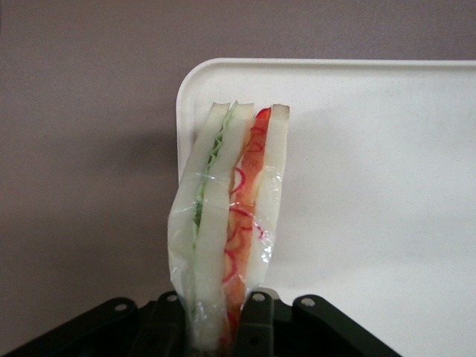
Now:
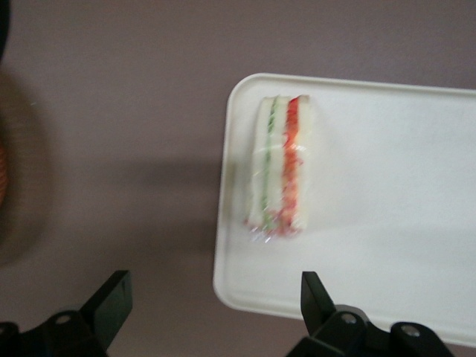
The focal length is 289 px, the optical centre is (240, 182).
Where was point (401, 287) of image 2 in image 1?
[428, 330]
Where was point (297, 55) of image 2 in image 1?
[269, 27]
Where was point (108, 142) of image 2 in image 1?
[28, 165]
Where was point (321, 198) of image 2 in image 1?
[316, 224]
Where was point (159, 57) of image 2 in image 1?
[76, 44]
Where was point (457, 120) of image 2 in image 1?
out of view
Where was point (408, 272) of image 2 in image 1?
[437, 312]
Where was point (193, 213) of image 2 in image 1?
[150, 249]
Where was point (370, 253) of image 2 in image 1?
[384, 290]
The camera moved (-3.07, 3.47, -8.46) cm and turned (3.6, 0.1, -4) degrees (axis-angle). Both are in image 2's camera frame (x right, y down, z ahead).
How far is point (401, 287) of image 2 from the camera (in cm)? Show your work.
Same point in image 1: (428, 330)
Lens distortion: small
Without the rotation = (428, 330) rotated by (-3.6, -0.1, 4) degrees = (422, 367)
Shift in y = 367 - 287 = 80 px
Pixels from centre = 367 - 182 = 185 px
Depth = (focal length * move down - pixels from centre * move ahead) / shift = (289 * 3.47 - 185 * (-8.46)) / 80 = (1002.83 - (-1565.1)) / 80 = 2567.93 / 80 = 32.1 cm
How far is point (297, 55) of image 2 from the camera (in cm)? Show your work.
Same point in image 1: (269, 27)
Lens distortion: small
Without the rotation = (269, 27) rotated by (-3.6, -0.1, 4) degrees = (277, 52)
Shift in x = 277 - 297 = -20 px
Pixels from centre = 277 - 240 = 37 px
Depth = (focal length * move right - pixels from centre * move ahead) / shift = (289 * (-3.07) - 37 * (-8.46)) / (-20) = (-887.23 - (-313.02)) / (-20) = -574.21 / (-20) = 28.7 cm
